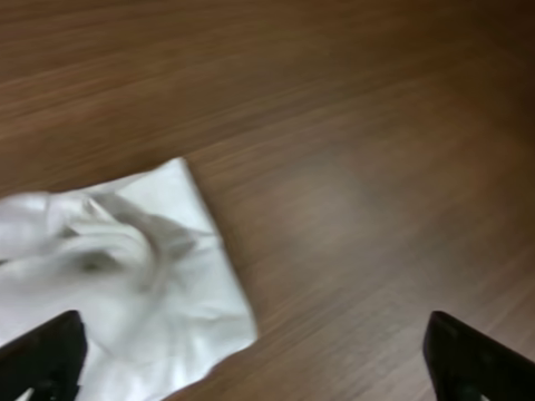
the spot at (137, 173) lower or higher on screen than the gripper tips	higher
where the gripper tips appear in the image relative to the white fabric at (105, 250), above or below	below
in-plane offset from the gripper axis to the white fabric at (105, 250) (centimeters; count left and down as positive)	10.3, 6.5
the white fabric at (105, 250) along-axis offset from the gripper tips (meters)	0.133
